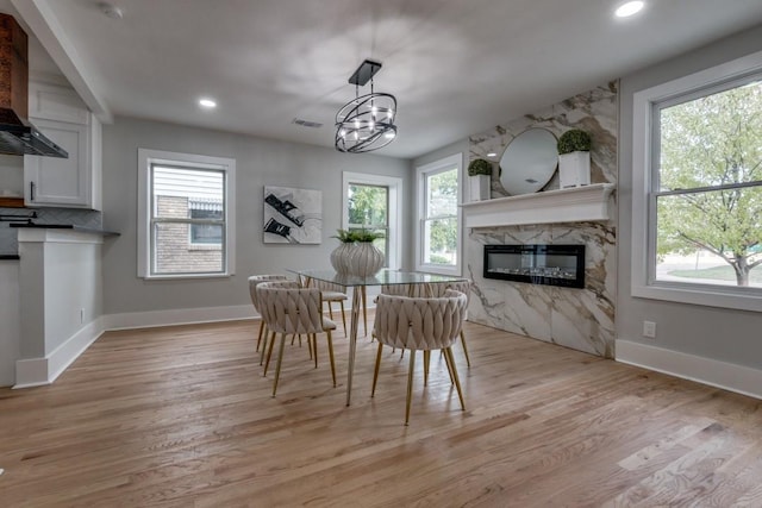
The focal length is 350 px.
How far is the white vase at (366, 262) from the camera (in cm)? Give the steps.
Edge pixels: (365, 241), (365, 278)
Physical size ≈ 30.7 cm
Size in the image = 278 - 241 = 37 px
Distance = focal length · physical size / size in the image = 350 · 30.7 / 37 = 290.4 cm
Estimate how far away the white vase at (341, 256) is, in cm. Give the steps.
Edge pixels: (341, 242), (341, 274)
Physical size ≈ 27.1 cm
Size in the image = 274 - 242 = 32 px
Distance = focal length · physical size / size in the image = 350 · 27.1 / 32 = 296.4 cm
